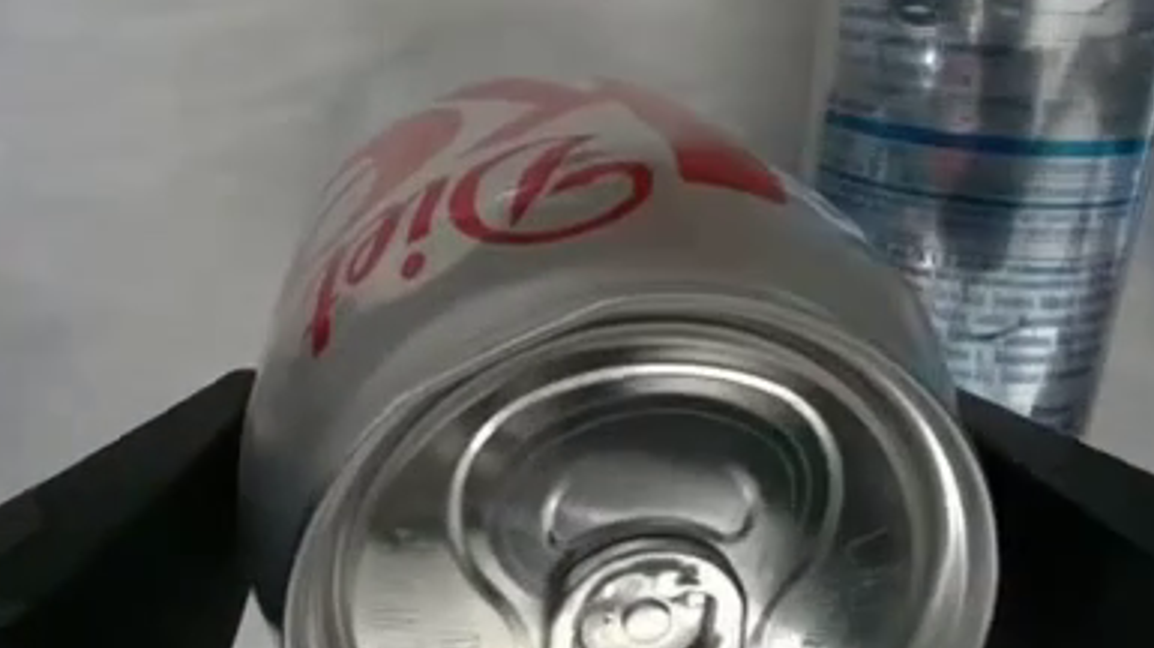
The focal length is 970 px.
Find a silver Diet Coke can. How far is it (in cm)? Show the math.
Pixel: (612, 439)
Edge pixels: (250, 403), (954, 403)
Apparent size = 954 - 250 = 704 px
Physical size ~ 5.7 cm
Distance = focal length * physical size / apparent size = 970 * 5.7 / 704 = 7.9 cm
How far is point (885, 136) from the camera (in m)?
0.14
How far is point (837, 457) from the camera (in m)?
0.07
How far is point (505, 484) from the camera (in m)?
0.07
